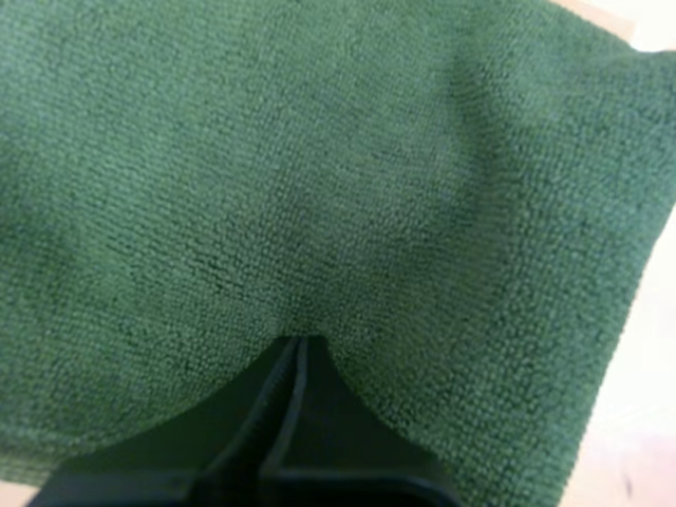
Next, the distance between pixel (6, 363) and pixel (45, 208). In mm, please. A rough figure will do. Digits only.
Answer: 44
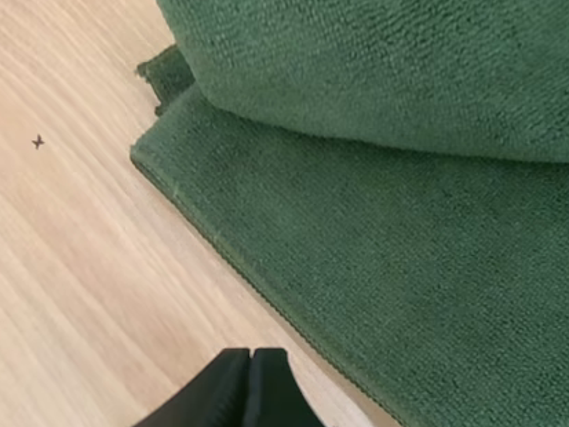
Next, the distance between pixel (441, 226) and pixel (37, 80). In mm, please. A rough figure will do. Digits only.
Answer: 170
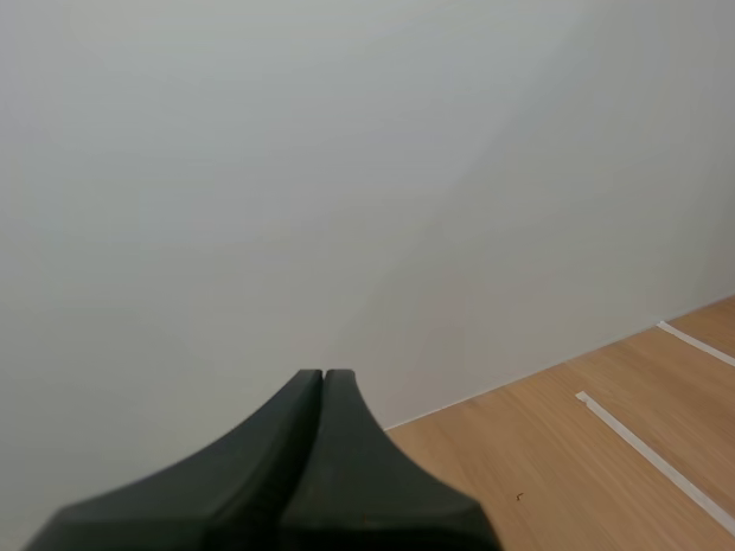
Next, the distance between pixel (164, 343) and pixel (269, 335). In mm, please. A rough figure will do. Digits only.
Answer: 99
